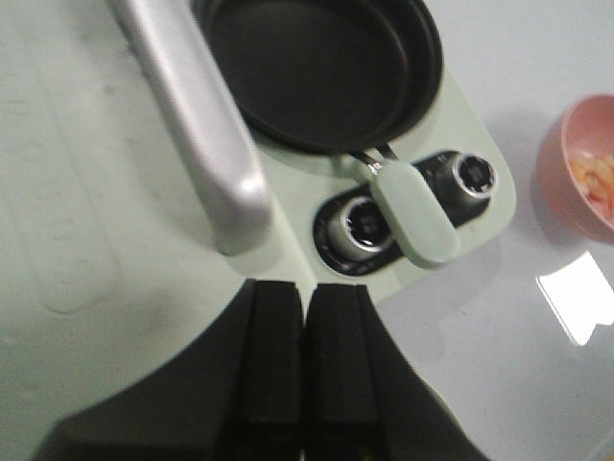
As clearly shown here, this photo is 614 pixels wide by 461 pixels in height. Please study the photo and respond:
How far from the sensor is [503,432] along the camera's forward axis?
0.33m

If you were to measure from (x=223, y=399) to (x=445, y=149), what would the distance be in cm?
27.8

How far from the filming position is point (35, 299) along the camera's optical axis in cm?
17.0

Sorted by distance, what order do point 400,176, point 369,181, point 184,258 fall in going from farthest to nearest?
point 369,181 > point 400,176 > point 184,258

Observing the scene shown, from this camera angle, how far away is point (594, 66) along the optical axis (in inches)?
19.63

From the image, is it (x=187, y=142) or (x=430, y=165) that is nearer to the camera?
(x=187, y=142)

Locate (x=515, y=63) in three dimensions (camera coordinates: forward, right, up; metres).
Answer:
(0.461, 0.202, 0.141)

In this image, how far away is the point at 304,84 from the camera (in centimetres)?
30.4

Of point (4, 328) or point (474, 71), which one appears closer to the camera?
point (4, 328)

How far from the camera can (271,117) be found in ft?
0.92

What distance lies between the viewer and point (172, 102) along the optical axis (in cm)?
16.8

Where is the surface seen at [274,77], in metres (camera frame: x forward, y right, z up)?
(0.298, -0.021, 0.083)

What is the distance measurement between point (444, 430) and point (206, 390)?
3.6 cm

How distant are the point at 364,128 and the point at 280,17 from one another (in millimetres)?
96

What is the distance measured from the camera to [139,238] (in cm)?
18.6

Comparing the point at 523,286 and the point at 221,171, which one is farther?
the point at 523,286

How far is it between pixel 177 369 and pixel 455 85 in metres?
0.32

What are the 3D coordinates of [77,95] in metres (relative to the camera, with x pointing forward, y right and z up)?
(0.195, -0.095, 0.047)

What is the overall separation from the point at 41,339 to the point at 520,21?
1.655 ft

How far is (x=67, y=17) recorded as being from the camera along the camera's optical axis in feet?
0.67

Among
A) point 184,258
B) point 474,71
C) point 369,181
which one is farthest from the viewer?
point 474,71

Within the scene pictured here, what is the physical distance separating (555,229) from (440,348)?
16.1 cm

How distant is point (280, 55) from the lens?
0.31m
